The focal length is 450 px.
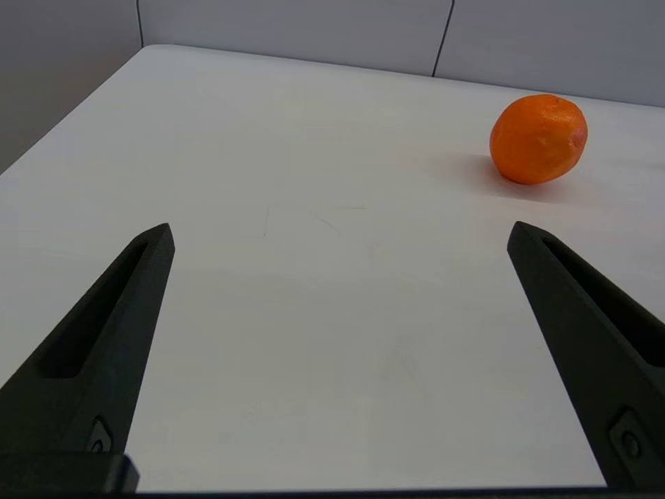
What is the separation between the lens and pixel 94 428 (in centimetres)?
7.1

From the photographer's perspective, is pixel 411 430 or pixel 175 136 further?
pixel 175 136

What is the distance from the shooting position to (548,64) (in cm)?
62.6

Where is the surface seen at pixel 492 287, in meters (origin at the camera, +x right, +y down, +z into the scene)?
(0.105, 0.025, 0.296)

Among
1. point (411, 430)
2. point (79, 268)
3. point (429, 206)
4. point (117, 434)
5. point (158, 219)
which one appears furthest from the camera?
point (429, 206)

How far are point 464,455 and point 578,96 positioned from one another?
2.038 feet

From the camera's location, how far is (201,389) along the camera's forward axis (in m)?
0.21

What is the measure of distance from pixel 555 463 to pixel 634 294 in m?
0.16

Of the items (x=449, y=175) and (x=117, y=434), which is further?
(x=449, y=175)

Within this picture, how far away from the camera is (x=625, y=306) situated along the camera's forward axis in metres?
0.09

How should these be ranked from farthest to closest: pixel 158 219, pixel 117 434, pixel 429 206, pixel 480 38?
pixel 480 38 → pixel 429 206 → pixel 158 219 → pixel 117 434

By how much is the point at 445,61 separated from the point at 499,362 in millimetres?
499

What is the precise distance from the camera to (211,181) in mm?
353

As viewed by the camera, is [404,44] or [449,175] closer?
[449,175]

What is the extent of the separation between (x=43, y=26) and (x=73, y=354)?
66.3 cm

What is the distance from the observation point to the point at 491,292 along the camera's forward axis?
291 mm

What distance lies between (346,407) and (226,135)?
29.7 centimetres

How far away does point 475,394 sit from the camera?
0.23m

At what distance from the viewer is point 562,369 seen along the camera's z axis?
3.94 inches

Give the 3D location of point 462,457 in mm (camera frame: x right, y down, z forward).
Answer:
(58, 93, 200)

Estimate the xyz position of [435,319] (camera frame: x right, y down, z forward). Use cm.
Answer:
(6.0, 4.2, 26.6)

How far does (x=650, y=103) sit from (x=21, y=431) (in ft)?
2.68

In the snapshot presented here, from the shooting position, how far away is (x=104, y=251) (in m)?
0.27
